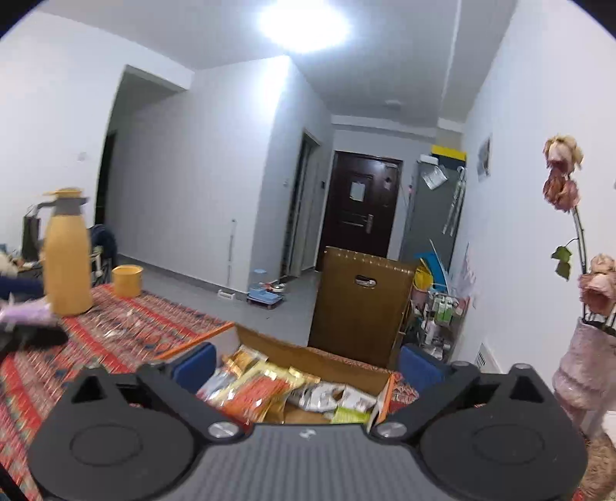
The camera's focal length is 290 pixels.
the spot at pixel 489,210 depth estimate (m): 1.606
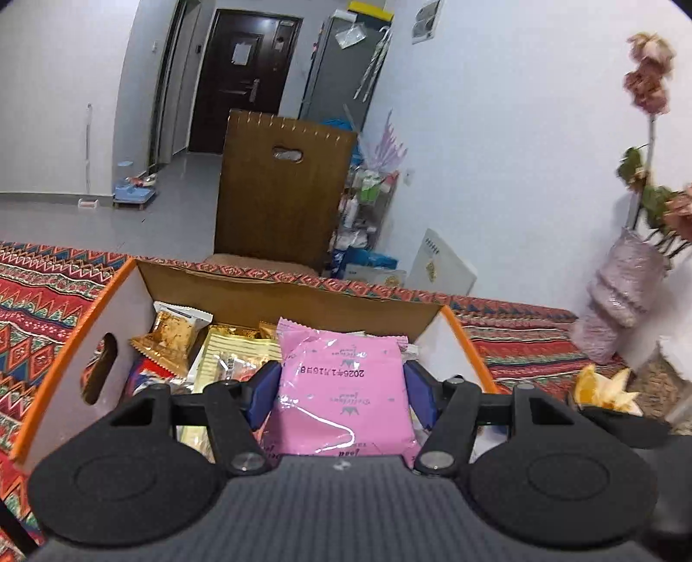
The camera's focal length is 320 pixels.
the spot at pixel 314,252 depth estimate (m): 1.022
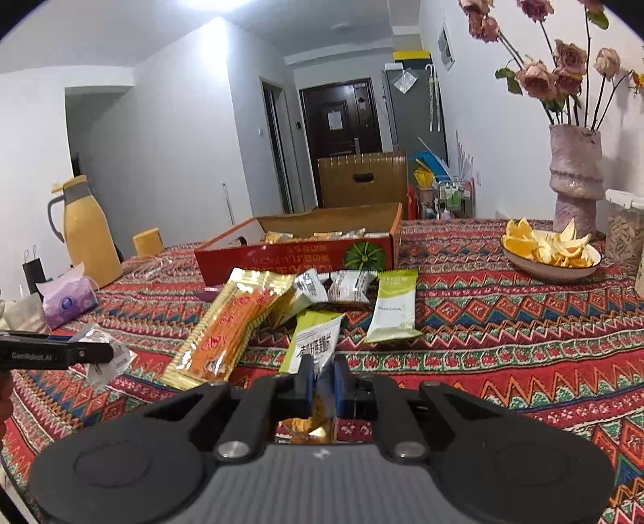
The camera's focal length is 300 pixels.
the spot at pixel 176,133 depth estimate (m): 2.632
